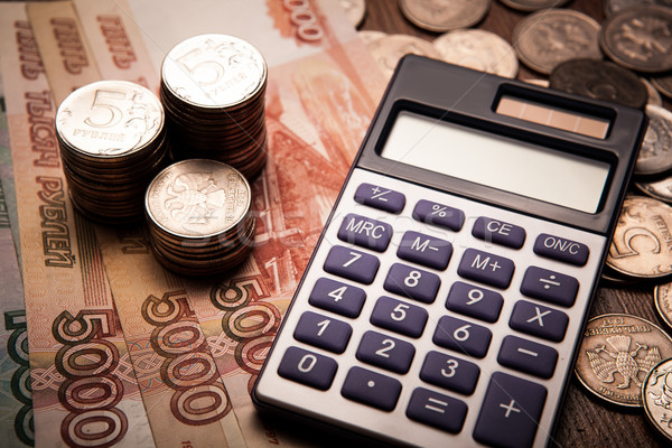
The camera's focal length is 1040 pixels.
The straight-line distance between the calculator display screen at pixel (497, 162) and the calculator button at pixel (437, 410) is 6.5 cm.
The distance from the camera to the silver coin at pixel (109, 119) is 24.5 cm.
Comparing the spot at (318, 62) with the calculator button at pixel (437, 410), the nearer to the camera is the calculator button at pixel (437, 410).
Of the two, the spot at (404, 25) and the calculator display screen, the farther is the spot at (404, 25).
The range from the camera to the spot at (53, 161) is 26.8 cm.
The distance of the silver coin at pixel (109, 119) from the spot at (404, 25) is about 9.5 cm.
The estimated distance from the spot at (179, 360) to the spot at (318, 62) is 9.7 cm.
